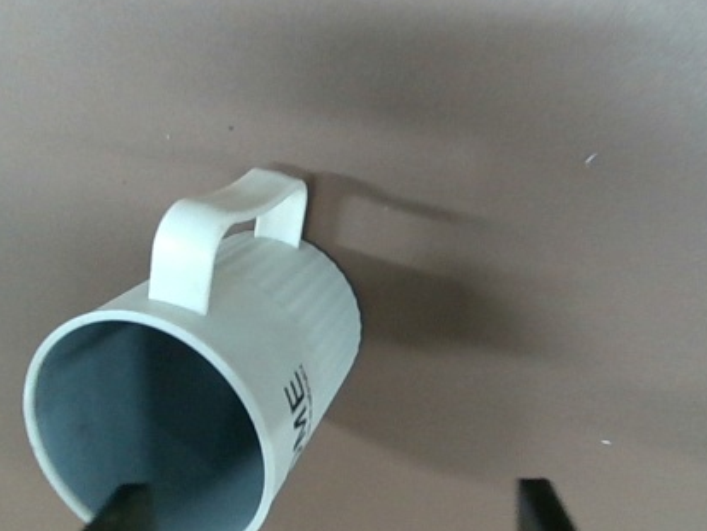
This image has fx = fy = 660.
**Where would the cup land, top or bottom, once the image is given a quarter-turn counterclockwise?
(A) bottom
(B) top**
(A) bottom

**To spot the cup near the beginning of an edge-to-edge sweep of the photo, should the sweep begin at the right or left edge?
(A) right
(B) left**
(B) left

